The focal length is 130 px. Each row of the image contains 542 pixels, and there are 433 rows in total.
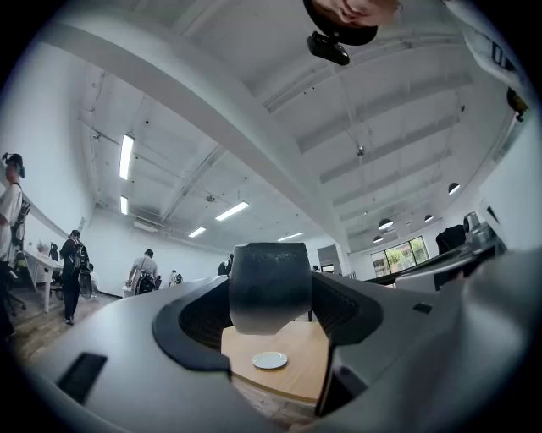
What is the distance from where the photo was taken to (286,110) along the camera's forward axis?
6.341ft

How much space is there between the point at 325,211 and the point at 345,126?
2.041 metres

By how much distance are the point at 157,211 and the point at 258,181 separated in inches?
156.33

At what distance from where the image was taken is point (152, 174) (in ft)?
8.242

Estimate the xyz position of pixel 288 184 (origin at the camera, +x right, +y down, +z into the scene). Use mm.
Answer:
(221, -351, 1491)

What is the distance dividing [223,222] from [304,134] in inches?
179.64

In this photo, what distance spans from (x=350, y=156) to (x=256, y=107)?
2.737m

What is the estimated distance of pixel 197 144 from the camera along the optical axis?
2148mm

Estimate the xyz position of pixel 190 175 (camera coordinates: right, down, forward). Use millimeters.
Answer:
(-1932, -950, 2776)

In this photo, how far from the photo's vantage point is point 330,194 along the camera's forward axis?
13.620ft

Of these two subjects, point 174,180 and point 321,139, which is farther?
point 174,180

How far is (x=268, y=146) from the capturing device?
4.130 ft

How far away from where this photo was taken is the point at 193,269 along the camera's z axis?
487.4cm

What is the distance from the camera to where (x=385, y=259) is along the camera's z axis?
17.710ft

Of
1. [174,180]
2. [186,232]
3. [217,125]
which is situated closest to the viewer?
[217,125]

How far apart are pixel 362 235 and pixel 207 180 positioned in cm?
816.2

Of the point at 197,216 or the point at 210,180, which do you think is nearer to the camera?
the point at 210,180

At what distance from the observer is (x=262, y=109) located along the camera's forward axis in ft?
5.067

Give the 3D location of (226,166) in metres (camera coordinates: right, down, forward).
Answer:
(-1.053, -1.171, 2.916)

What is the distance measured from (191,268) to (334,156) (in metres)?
6.637

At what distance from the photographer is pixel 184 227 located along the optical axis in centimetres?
502.4

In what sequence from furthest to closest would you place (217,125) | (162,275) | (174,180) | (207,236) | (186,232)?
1. (207,236)
2. (186,232)
3. (162,275)
4. (174,180)
5. (217,125)
